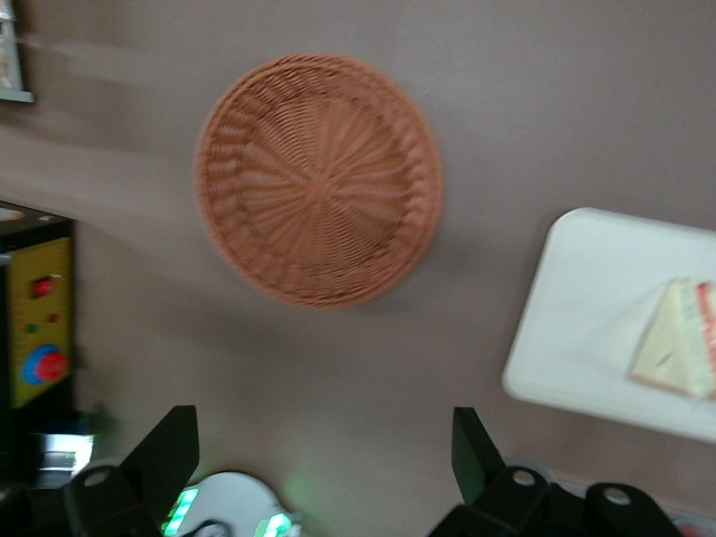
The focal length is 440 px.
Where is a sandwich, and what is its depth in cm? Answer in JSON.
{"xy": [677, 352], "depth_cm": 55.4}
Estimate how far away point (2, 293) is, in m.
0.524
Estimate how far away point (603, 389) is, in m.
0.582
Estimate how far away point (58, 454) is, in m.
0.652
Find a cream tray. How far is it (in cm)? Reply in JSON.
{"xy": [576, 324], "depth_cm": 56.1}
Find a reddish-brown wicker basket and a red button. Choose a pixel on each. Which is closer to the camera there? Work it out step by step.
Reddish-brown wicker basket: at (319, 179), depth ≈ 54.4 cm
Red button: at (52, 366), depth ≈ 63.2 cm
Comparison: 54.4 < 63.2
Closer: reddish-brown wicker basket
